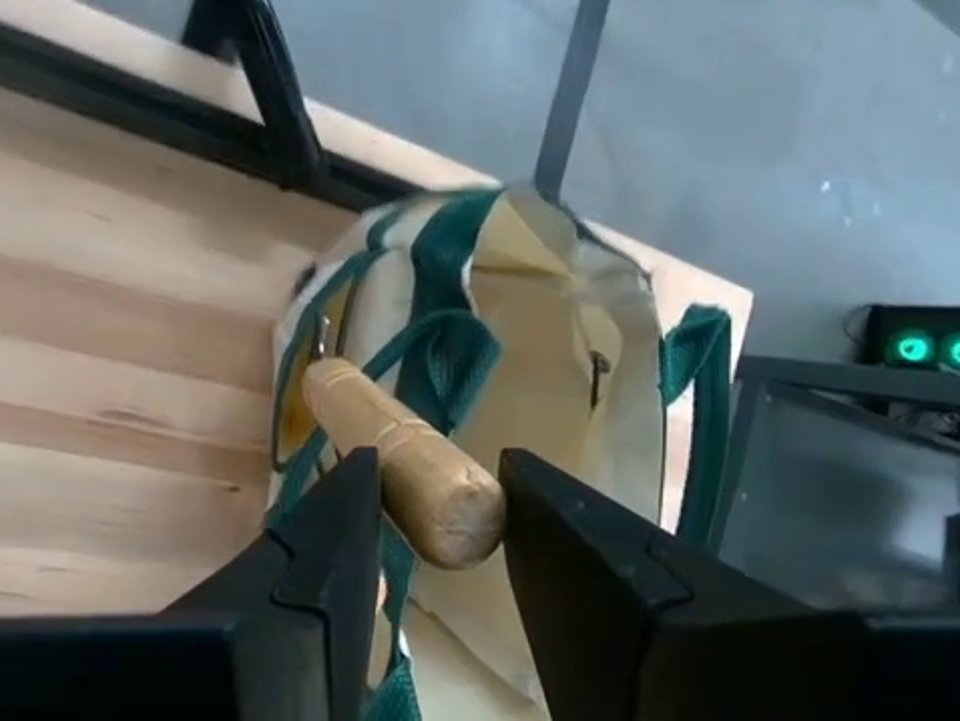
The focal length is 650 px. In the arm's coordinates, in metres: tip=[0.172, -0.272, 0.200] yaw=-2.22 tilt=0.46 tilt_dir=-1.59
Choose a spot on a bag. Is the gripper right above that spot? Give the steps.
Bag: at (458, 342)
Spot straight below the gripper: (451, 471)
Gap right in the picture ≈ 0.030 m
Gap up in the picture ≈ 0.018 m
Picture right, in the arm's axes = (cos(yaw), sin(yaw)) = (cos(-2.22), sin(-2.22)) = (-0.605, -0.797)
Picture up, in the arm's axes = (-sin(yaw), cos(yaw)) = (0.797, -0.605)
Move = gap right · picture right + gap up · picture up = 0.030 · (-0.605, -0.797) + 0.018 · (0.797, -0.605) = (-0.004, -0.035) m
Goal = tip + move = (0.172, -0.272) + (-0.004, -0.035) = (0.168, -0.307) m
Length of the move = √((-0.004)² + (-0.035)²) = 0.035 m
Lined up (within 0.02 m)? 0.035 ≥ 0.02, so no
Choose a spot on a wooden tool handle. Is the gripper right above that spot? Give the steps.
Wooden tool handle: at (444, 497)
Spot straight below the gripper: (451, 471)
Gap right in the picture ≈ -0.008 m
Gap up in the picture ≈ 0.000 m
Picture right, in the arm's axes = (cos(yaw), sin(yaw)) = (cos(-2.22), sin(-2.22)) = (-0.605, -0.797)
Picture up, in the arm's axes = (-sin(yaw), cos(yaw)) = (0.797, -0.605)
Move = gap right · picture right + gap up · picture up = -0.008 · (-0.605, -0.797) + 0.000 · (0.797, -0.605) = (0.005, 0.006) m
Goal = tip + move = (0.172, -0.272) + (0.005, 0.006) = (0.177, -0.266) m
Length of the move = √(0.005² + 0.006²) = 0.008 m
Lined up (within 0.02 m)? 0.008 < 0.02, so yes
